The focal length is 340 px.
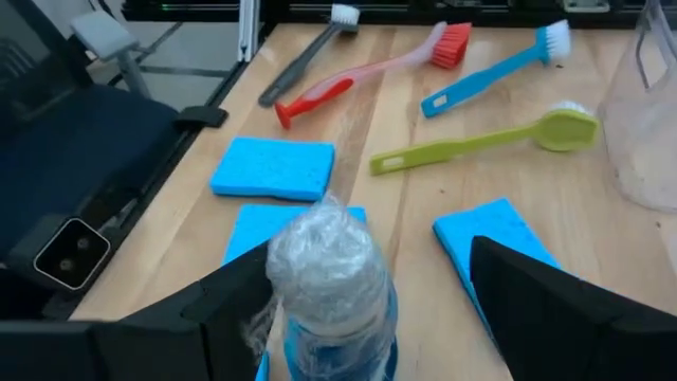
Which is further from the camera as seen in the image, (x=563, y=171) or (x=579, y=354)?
(x=563, y=171)

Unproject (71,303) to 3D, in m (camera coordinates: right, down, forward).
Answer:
(-0.207, 0.085, 0.260)

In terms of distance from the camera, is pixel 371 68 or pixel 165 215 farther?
pixel 371 68

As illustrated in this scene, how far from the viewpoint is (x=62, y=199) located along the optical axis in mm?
766

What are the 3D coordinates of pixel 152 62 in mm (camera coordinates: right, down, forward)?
(-1214, -838, 2195)

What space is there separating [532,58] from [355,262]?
383 millimetres

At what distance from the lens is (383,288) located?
10.6cm

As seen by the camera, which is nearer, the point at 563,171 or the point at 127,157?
the point at 563,171

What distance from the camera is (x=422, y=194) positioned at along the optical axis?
296 mm

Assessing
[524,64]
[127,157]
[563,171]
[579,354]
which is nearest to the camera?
[579,354]

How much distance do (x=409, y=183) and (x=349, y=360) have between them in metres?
0.213

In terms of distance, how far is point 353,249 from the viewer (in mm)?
96

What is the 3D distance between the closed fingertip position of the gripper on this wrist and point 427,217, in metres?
0.183

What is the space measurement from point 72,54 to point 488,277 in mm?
1313

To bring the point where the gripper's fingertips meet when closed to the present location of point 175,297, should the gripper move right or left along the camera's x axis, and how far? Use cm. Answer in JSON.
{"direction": "left", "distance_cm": 4.3}

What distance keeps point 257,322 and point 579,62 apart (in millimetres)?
464

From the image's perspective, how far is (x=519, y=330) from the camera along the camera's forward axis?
0.260 feet

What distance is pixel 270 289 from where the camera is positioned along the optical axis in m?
0.090

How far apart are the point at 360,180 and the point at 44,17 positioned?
1121 millimetres

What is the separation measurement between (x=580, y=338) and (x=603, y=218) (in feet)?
0.855

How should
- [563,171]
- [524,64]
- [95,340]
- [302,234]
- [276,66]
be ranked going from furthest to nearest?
[276,66], [524,64], [563,171], [302,234], [95,340]

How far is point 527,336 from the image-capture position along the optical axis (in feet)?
0.252

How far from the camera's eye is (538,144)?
31.8cm

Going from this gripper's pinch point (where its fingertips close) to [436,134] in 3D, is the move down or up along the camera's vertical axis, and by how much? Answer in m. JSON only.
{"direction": "up", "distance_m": 0.075}

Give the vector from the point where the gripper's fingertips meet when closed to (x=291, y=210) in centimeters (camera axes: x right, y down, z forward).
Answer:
(-5.1, -0.4, 17.2)

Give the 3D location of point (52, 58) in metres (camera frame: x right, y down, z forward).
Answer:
(-0.830, -0.385, 0.974)

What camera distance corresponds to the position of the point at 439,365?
21.3 cm
